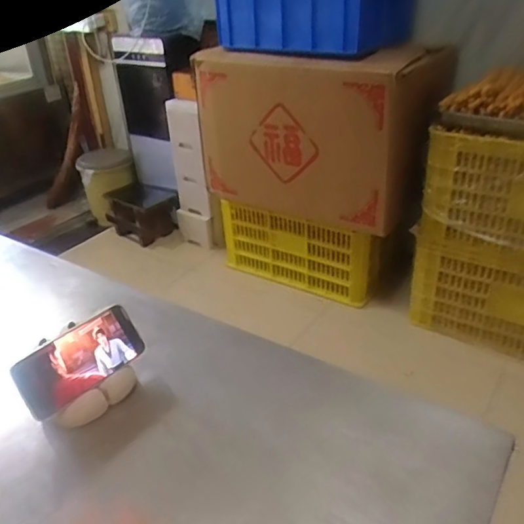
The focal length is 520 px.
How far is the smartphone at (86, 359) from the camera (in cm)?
62.6
